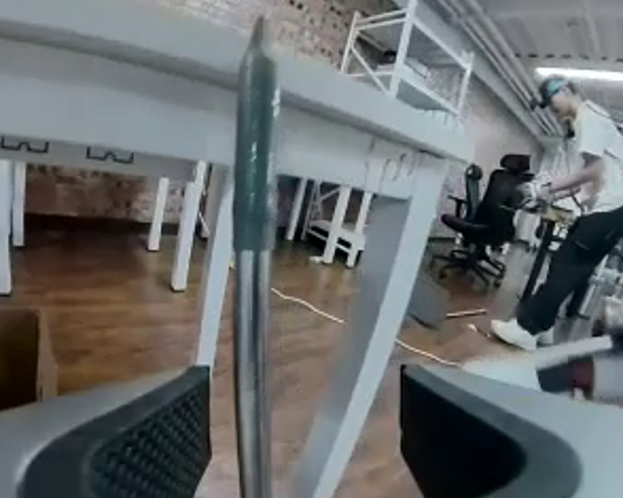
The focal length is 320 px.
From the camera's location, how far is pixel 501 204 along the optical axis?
264.0cm

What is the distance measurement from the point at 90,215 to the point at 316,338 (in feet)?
4.910

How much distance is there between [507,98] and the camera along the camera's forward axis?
412.8 centimetres

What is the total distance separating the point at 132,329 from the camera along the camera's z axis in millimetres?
1031

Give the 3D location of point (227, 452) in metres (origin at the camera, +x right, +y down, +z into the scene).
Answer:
(-0.196, 0.493, 0.697)

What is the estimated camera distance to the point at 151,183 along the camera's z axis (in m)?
1.832

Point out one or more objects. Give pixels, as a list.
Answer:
- handle [253, 323]

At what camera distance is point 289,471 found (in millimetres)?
706

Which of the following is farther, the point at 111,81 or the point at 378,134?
the point at 378,134

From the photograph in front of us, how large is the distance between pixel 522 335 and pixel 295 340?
1.398m

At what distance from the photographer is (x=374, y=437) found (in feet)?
2.825

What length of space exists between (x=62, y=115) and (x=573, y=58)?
5369 millimetres

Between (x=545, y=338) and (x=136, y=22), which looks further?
(x=545, y=338)

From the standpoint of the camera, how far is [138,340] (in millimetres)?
991

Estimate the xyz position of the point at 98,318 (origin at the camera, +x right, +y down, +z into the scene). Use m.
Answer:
(-0.757, 0.264, 1.014)

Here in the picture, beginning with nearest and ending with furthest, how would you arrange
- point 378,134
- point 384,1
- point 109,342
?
point 378,134, point 109,342, point 384,1

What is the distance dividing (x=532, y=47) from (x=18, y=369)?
543.5 cm

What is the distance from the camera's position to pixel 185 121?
0.574ft
